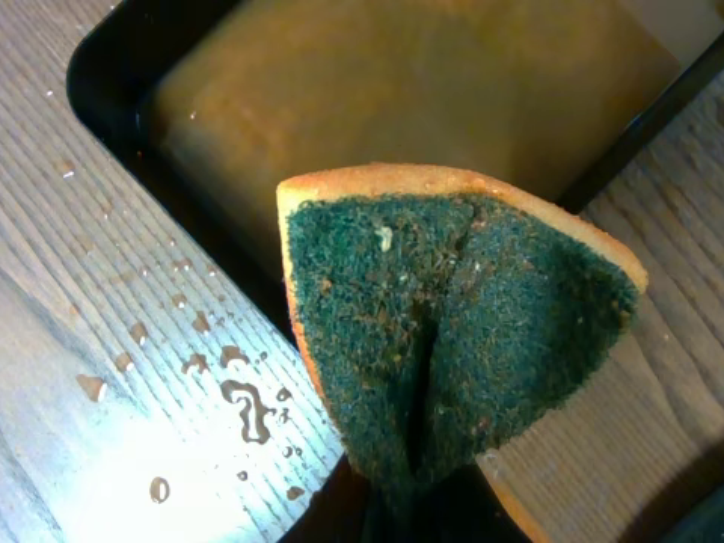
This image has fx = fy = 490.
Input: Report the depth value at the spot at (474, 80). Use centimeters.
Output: about 22.1 cm
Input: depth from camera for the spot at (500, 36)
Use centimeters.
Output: about 22.1 cm
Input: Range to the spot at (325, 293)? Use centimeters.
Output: about 6.9 cm
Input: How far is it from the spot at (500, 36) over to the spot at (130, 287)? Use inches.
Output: about 8.2 in
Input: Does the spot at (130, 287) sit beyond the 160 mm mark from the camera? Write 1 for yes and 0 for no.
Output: 1
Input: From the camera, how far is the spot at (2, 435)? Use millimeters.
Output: about 244 mm
